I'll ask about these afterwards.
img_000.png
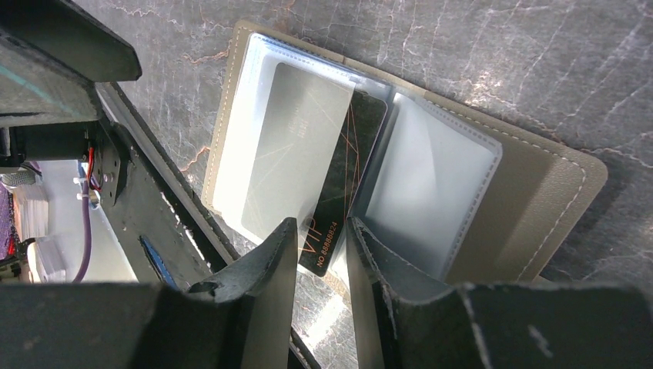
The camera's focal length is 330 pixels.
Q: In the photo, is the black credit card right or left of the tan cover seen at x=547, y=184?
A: left
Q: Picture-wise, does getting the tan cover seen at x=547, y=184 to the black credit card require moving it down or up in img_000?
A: up
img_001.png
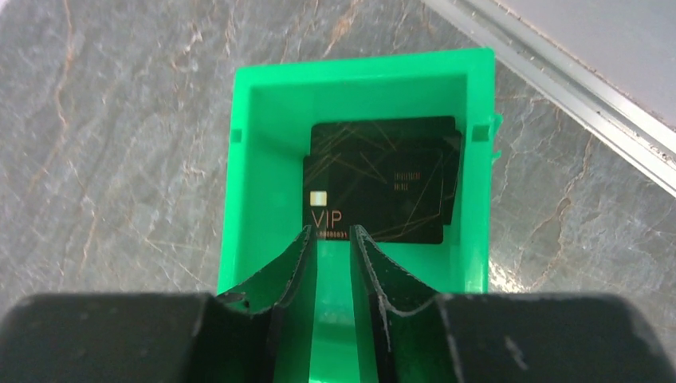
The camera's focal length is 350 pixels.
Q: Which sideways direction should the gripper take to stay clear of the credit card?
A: left
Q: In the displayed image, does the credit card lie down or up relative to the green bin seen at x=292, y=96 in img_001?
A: down
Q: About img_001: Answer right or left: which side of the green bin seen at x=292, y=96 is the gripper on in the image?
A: right
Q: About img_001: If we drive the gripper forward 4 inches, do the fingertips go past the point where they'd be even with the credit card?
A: yes
